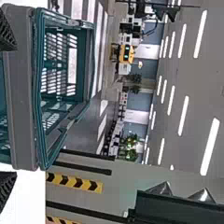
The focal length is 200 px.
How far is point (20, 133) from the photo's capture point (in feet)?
0.76

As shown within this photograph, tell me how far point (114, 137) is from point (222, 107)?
6879 millimetres

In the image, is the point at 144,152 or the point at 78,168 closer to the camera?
the point at 78,168

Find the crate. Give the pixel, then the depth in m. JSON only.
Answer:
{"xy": [22, 88], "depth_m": 0.216}

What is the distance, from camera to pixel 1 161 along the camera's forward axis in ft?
0.83

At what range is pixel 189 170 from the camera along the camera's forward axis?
16.891 ft

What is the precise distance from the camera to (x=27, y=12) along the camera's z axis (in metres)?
0.19

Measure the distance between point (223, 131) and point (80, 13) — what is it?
318.1 centimetres

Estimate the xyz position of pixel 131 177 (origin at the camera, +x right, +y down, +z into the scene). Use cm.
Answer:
(25.5, 90.7, 282.1)

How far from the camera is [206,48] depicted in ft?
17.21

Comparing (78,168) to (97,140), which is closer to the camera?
(78,168)

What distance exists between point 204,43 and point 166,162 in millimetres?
4183

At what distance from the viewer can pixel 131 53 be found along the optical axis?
6.85 metres

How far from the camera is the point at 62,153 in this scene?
3.14 meters

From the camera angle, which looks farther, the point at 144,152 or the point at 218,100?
the point at 144,152

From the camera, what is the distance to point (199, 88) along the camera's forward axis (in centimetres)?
536.7

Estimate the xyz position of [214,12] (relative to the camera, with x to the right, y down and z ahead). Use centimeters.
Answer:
(244.6, -238.1, 503.5)

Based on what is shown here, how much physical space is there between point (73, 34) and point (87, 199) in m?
2.47
